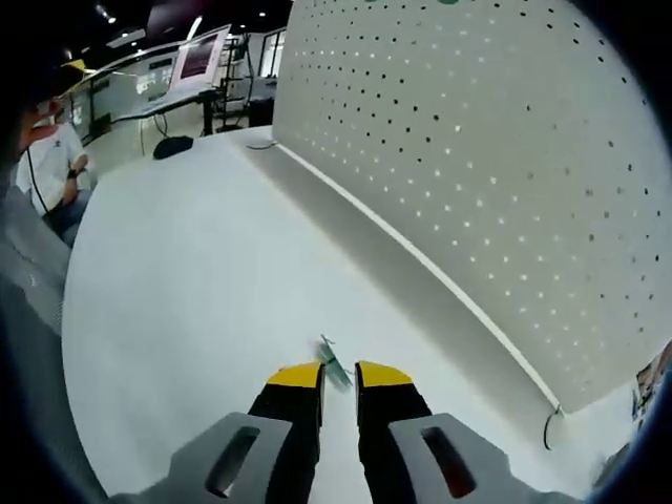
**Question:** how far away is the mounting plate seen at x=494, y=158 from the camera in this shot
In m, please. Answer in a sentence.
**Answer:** Measured from the camera, the mounting plate seen at x=494, y=158 is 0.141 m away.

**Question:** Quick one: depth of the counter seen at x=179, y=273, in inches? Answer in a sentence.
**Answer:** In camera coordinates, the counter seen at x=179, y=273 has a depth of 6.8 in.

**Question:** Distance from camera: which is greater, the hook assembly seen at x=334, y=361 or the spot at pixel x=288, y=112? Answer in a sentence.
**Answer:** Of the hook assembly seen at x=334, y=361 and the spot at pixel x=288, y=112, the one sitting further away is the spot at pixel x=288, y=112.

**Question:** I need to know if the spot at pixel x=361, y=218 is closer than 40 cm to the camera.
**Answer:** Yes.

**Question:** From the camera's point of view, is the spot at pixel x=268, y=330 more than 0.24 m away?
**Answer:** No.

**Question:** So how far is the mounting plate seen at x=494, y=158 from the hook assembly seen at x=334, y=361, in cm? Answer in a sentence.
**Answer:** The Euclidean distance from the mounting plate seen at x=494, y=158 to the hook assembly seen at x=334, y=361 measures 20.9 cm.

